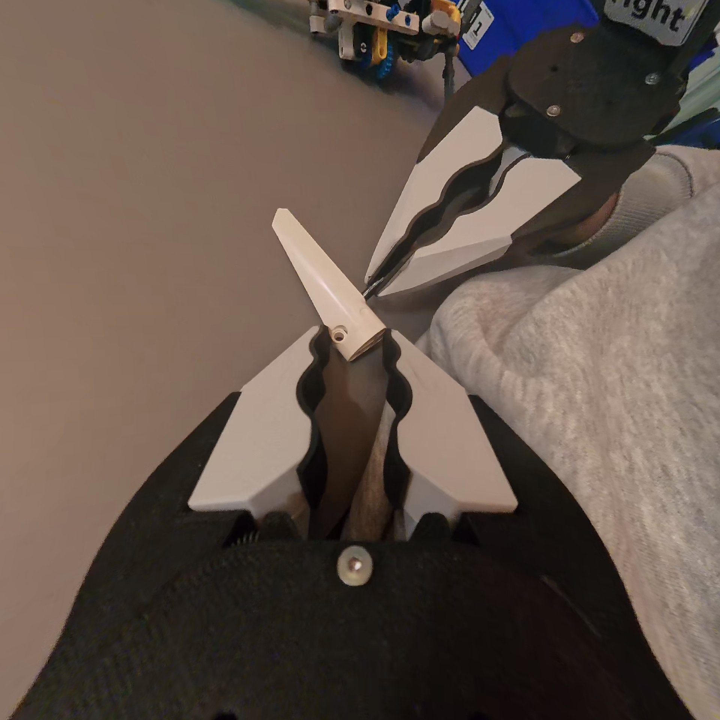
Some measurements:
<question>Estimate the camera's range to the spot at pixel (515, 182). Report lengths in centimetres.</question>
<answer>13.8</answer>
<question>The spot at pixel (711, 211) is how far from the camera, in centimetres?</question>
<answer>13.6</answer>
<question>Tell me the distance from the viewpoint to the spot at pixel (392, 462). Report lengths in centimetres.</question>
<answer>7.6</answer>
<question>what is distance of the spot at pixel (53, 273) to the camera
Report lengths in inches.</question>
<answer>4.2</answer>
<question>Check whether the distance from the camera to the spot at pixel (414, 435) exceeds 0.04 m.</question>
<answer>yes</answer>
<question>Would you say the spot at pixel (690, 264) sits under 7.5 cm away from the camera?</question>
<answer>no</answer>
